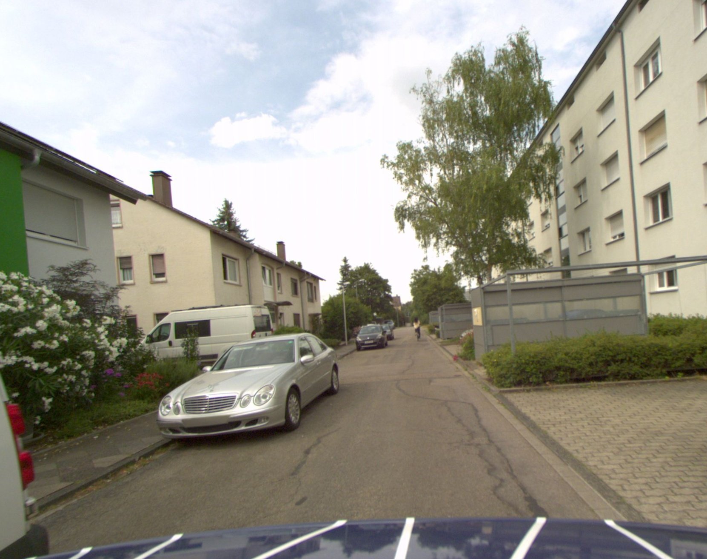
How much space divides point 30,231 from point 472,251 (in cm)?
1668

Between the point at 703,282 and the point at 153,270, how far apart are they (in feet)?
74.4

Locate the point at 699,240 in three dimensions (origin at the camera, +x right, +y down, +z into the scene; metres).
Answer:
(12.03, -1.39, 12.02)

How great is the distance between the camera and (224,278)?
2269 centimetres

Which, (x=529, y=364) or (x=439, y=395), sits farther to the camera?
(x=439, y=395)

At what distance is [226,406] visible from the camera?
17.2 ft

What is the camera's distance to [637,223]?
1565 cm

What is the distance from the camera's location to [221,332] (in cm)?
1603

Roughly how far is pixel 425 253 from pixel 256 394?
19.7 metres

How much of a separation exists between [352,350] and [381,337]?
2.47 m

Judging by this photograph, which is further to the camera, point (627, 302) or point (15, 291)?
point (627, 302)

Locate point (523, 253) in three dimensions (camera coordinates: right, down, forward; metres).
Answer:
(9.37, -1.40, 20.33)

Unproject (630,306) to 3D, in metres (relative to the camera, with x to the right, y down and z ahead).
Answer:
(7.53, 0.70, 9.48)

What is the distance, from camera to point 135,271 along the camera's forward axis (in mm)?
19896

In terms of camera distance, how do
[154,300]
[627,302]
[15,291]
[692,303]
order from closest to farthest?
[15,291], [627,302], [692,303], [154,300]

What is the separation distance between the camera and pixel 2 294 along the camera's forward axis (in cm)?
623

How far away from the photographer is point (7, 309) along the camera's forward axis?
6158 millimetres

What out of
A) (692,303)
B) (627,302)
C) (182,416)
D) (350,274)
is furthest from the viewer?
(350,274)

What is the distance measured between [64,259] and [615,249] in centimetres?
2112

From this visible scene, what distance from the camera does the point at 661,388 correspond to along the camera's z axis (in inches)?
246

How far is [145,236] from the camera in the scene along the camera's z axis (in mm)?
19976

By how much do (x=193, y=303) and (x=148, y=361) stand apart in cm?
825
